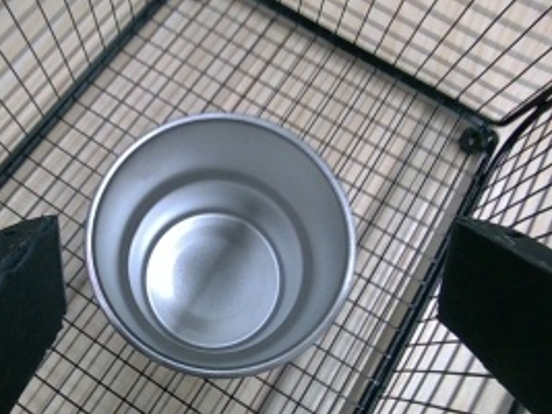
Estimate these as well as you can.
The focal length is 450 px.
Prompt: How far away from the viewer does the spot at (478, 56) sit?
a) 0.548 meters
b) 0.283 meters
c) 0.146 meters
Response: b)

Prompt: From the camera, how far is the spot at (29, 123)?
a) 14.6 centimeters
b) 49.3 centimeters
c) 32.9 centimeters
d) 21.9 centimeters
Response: d)

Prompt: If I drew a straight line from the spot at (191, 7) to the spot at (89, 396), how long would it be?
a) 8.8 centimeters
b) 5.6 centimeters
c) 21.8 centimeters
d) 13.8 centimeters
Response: c)

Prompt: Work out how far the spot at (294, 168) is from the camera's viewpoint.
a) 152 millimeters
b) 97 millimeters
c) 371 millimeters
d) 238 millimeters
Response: a)

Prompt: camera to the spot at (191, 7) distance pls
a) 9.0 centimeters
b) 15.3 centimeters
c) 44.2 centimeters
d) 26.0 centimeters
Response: d)

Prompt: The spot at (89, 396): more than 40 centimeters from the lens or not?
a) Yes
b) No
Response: b)

